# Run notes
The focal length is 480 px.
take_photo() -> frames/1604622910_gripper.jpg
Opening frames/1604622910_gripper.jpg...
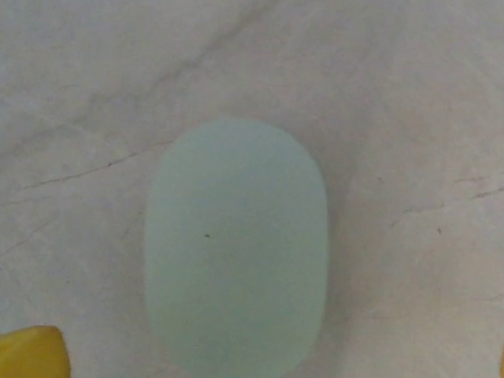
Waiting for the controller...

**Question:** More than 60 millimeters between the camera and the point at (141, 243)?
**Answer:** yes

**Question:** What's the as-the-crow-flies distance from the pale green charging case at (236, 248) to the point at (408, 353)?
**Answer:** approximately 54 millimeters

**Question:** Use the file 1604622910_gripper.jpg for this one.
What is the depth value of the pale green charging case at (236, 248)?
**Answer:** approximately 130 millimeters

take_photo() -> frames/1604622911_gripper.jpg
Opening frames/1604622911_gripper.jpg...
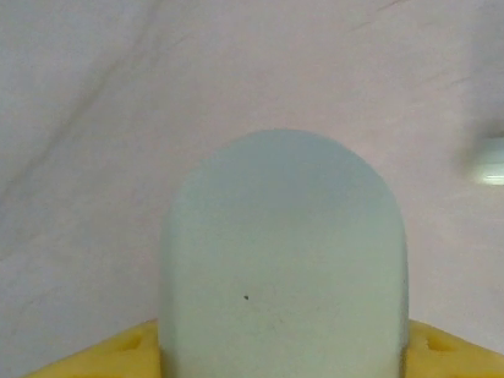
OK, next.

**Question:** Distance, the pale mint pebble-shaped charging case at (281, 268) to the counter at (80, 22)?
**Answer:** approximately 110 millimeters

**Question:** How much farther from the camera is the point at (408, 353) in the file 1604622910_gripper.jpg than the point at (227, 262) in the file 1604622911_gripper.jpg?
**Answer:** 53 millimeters

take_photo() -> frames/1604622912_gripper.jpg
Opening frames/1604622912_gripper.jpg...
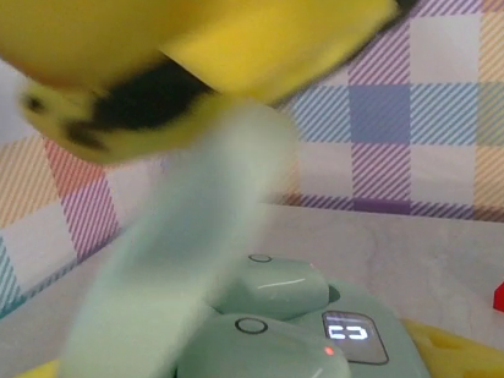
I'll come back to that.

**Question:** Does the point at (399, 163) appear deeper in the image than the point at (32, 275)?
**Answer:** yes

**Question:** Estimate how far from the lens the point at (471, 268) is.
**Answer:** approximately 504 millimeters

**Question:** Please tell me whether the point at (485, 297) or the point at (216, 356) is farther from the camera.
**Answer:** the point at (485, 297)

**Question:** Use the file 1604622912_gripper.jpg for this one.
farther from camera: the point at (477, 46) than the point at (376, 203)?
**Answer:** no

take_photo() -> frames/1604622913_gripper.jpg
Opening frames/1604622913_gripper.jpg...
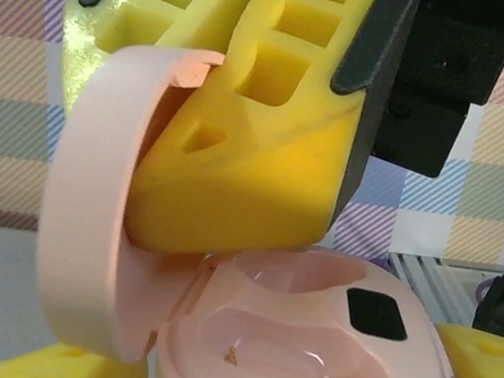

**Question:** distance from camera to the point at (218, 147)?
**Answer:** approximately 68 millimeters

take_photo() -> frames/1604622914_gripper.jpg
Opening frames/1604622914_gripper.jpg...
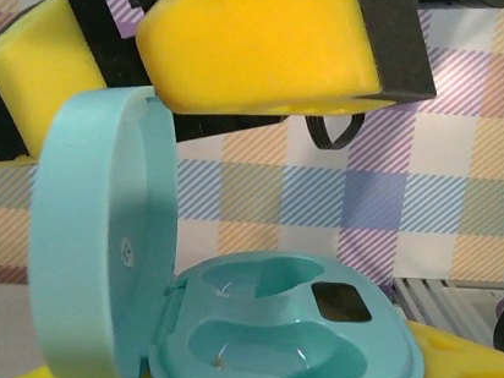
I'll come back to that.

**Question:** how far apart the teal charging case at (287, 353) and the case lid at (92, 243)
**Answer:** approximately 35 millimeters

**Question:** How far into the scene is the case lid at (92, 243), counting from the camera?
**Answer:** approximately 54 millimeters

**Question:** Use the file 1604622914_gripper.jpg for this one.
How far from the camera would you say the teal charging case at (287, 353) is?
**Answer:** approximately 72 millimeters

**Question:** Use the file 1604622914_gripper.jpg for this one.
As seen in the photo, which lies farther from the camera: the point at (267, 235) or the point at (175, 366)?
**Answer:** the point at (267, 235)

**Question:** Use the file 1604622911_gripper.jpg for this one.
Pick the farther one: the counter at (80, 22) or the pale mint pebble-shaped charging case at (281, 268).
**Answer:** the counter

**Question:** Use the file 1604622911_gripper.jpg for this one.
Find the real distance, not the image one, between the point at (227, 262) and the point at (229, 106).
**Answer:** approximately 78 millimeters

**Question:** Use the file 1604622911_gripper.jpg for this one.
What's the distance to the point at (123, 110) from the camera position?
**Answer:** approximately 143 millimeters

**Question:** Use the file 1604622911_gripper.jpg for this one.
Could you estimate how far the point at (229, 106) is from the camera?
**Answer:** approximately 144 millimeters

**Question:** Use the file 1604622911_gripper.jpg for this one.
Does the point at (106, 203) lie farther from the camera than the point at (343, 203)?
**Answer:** yes

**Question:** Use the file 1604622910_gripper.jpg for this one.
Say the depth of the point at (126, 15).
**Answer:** approximately 130 millimeters

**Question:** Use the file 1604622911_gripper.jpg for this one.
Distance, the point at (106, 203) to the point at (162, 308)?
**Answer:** approximately 69 millimeters

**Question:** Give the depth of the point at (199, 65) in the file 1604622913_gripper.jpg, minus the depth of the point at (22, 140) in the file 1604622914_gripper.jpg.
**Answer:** -69 millimeters

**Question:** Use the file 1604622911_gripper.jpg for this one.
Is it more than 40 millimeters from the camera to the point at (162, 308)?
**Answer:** yes

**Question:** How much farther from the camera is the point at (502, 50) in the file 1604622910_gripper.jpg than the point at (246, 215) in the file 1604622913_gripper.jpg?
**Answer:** 48 millimeters

